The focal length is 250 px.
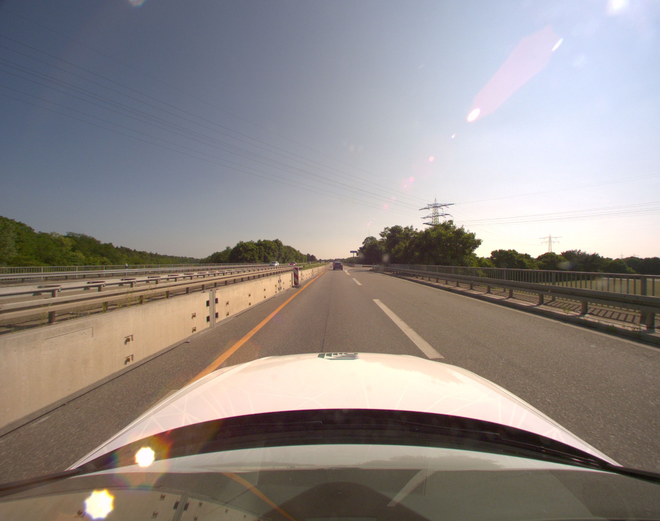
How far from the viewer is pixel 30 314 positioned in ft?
17.0

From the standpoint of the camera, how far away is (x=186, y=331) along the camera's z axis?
15.7ft

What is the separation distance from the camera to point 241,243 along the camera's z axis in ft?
258

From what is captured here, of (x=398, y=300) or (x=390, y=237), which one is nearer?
(x=398, y=300)

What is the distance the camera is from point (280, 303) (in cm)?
887

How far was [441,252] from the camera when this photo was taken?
86.0 feet

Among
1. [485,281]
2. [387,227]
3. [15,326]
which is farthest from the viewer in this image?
[387,227]

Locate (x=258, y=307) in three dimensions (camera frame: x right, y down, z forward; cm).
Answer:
(-255, 160, 822)

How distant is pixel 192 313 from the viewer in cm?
495

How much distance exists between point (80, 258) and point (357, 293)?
107m

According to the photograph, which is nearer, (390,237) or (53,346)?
(53,346)

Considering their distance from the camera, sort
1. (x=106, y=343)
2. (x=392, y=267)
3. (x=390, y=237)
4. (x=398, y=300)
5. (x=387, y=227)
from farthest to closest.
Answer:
1. (x=387, y=227)
2. (x=390, y=237)
3. (x=392, y=267)
4. (x=398, y=300)
5. (x=106, y=343)

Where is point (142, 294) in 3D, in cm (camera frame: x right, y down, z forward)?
(-638, 115, 819)

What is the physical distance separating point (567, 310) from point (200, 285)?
43.9 feet

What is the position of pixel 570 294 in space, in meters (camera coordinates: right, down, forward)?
(6.17, 0.91, 6.47)

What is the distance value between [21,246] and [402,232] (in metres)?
84.0

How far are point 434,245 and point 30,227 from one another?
9954cm

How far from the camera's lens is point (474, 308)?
7575mm

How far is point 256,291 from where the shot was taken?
856 cm

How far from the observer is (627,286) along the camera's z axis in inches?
248

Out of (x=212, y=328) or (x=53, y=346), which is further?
(x=212, y=328)

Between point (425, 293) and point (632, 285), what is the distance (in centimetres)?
598

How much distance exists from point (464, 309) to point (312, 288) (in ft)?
27.9
